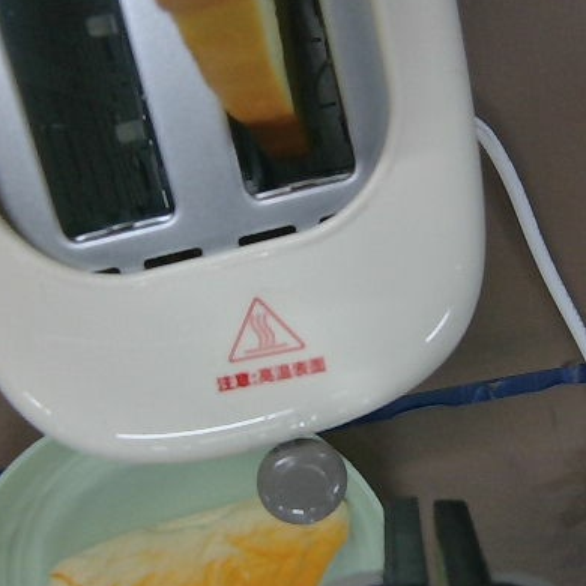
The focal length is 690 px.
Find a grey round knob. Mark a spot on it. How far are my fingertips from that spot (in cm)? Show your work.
Where the fingertips would meet: pixel (426, 548), depth ≈ 16.0 cm
Grey round knob: pixel (301, 480), depth ≈ 19.1 cm
Forward = object depth - fingertip depth = 19.1 - 16.0 = 3.1 cm
Right of the fingertips ≈ -3.2 cm
Down from the fingertips ≈ -0.7 cm
Straight-line distance = sqrt(forward^2 + right^2 + down^2) = sqrt(3.1^2 + (-3.2)^2 + (-0.7)^2) = 4.5 cm
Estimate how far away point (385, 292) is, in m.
0.162
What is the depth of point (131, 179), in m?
0.177
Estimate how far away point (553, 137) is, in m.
0.315
